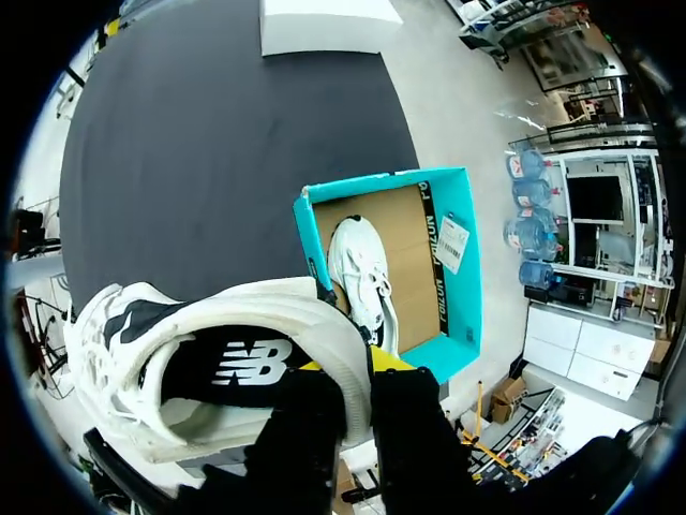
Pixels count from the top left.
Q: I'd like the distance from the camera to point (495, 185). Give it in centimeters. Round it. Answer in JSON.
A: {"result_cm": 169}
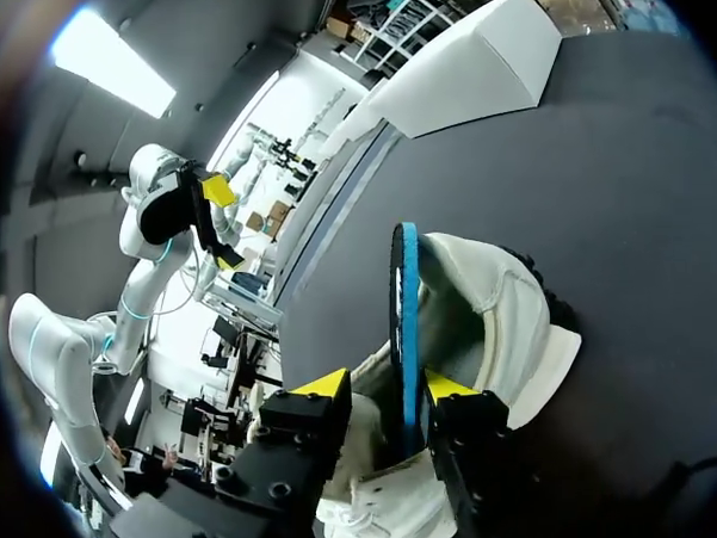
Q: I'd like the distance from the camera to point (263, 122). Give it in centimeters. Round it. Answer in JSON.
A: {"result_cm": 375}
